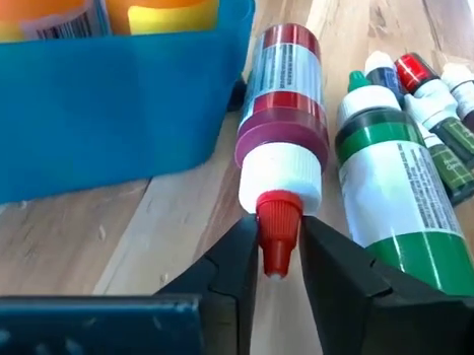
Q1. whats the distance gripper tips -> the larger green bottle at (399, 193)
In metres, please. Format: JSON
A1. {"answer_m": 0.044}

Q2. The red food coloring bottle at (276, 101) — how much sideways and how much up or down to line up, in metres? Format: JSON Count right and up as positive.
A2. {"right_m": -0.002, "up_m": 0.040}

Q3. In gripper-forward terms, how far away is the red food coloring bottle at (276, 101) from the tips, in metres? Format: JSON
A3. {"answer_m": 0.019}

